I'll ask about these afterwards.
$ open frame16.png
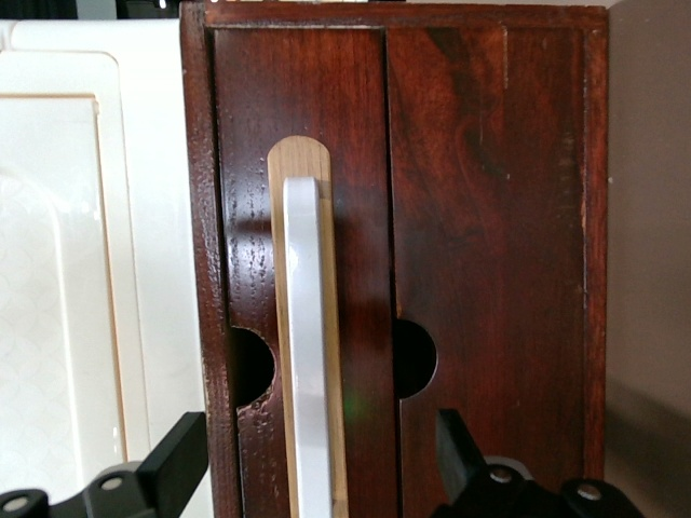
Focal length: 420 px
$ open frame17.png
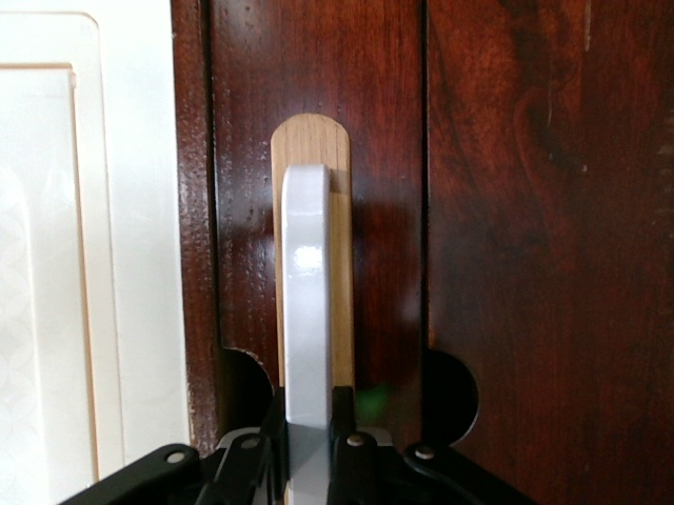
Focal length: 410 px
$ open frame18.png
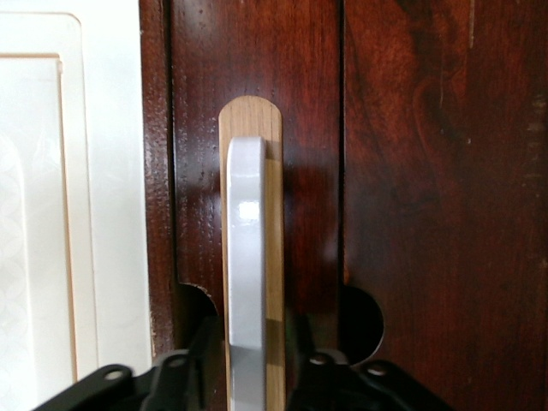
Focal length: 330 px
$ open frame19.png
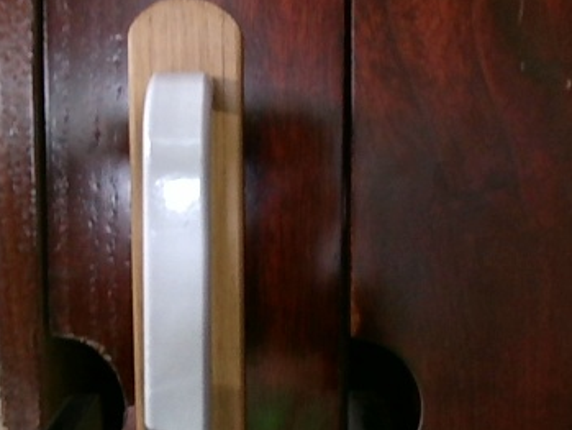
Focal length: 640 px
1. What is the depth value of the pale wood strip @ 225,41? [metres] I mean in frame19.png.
0.160 metres
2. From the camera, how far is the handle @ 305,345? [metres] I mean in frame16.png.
0.173 metres
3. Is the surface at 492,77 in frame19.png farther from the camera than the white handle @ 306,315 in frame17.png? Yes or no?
yes
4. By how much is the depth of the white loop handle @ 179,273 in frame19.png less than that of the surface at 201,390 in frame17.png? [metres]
0.026 metres
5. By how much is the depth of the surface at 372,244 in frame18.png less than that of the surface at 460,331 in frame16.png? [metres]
0.051 metres
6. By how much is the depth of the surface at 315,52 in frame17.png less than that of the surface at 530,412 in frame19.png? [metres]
0.029 metres
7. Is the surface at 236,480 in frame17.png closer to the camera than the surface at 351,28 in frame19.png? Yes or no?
yes
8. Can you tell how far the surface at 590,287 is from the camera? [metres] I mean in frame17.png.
0.152 metres
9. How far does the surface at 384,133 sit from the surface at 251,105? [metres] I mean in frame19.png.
0.035 metres
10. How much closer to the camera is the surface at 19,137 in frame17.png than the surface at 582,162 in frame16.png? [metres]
0.046 metres
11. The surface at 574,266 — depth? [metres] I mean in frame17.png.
0.151 metres
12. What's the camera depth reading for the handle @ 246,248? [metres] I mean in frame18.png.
0.129 metres
